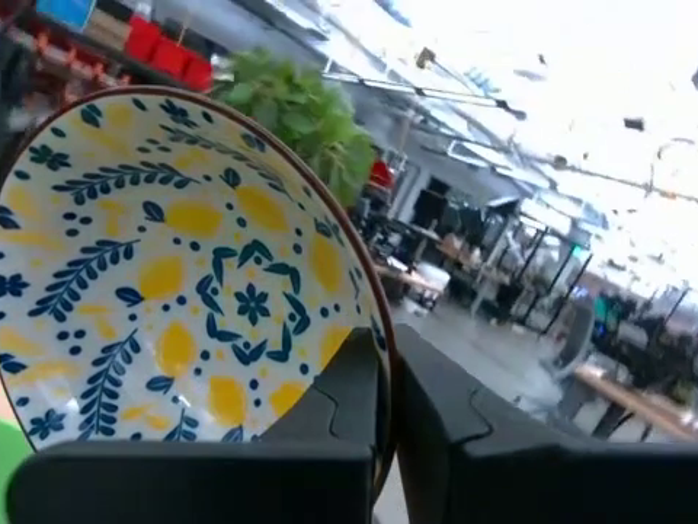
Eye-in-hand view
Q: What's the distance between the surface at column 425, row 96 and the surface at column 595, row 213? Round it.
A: Approximately 2.0 m
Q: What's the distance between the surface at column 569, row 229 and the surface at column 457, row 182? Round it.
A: Approximately 1.2 m
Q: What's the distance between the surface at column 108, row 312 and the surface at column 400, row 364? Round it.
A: Approximately 0.1 m
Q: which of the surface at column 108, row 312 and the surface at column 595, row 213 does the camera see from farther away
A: The surface at column 595, row 213
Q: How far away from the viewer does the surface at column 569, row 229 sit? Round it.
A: Approximately 4.7 m
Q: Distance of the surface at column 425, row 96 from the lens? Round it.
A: Approximately 4.8 m
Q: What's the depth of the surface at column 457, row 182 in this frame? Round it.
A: Approximately 4.9 m
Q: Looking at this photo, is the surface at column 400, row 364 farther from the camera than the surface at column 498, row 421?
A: Yes
